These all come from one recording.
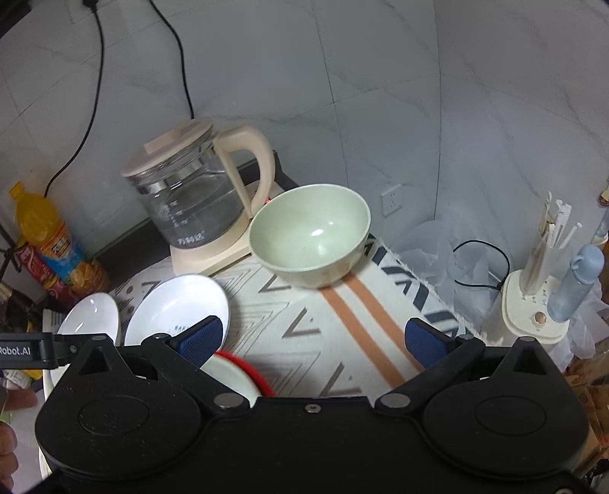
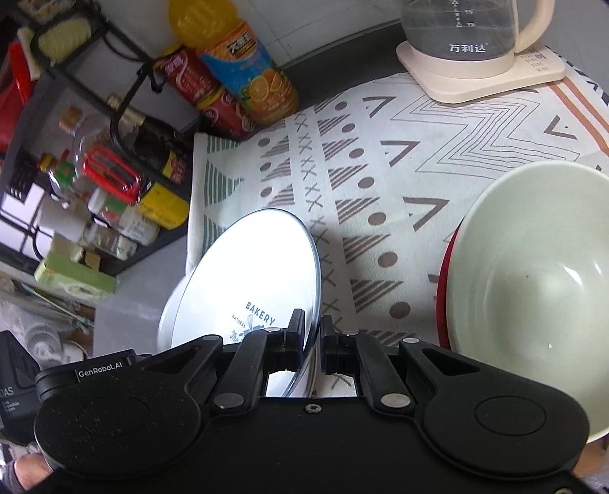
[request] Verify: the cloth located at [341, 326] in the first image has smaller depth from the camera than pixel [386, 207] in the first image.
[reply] yes
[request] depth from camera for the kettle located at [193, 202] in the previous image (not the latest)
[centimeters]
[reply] ~33.5 centimetres
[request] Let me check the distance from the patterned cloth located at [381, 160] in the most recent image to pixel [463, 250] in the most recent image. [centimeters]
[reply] ~18.5 centimetres
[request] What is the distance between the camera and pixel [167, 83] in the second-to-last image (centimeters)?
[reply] ~37.2 centimetres
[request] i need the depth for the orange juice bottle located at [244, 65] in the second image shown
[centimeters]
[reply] ~29.6 centimetres
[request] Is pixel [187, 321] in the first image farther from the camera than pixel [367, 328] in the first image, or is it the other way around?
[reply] pixel [187, 321] in the first image
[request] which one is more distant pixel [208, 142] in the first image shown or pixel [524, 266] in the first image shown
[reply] pixel [524, 266] in the first image shown
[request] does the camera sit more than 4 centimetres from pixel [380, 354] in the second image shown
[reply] yes
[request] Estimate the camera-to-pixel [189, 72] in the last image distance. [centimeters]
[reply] ~31.2 centimetres
